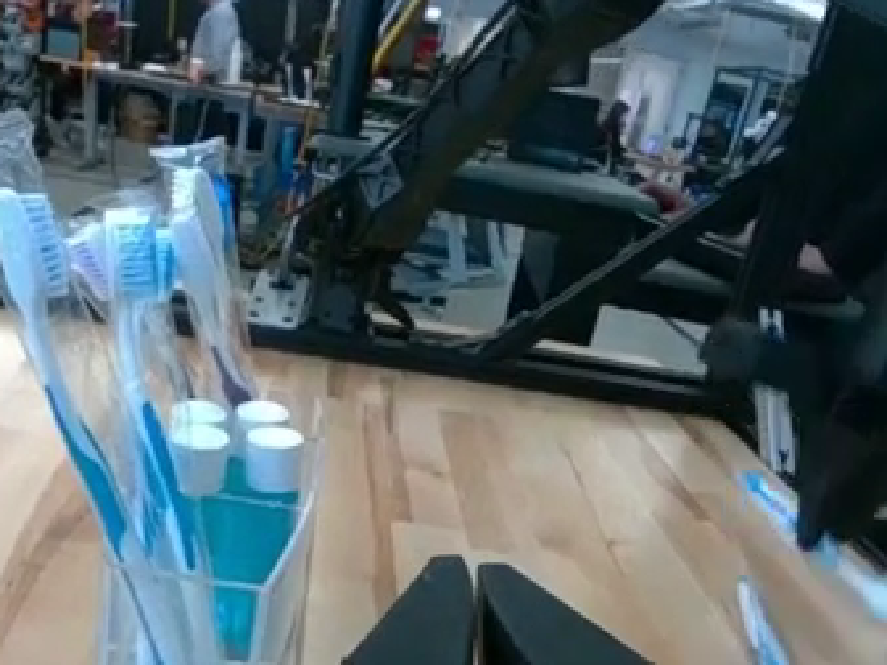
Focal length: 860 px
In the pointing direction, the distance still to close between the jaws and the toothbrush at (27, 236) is 133 millimeters.
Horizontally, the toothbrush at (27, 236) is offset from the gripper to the left.
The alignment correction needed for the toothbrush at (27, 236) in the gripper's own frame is 107 millimeters to the left and 32 millimeters up.
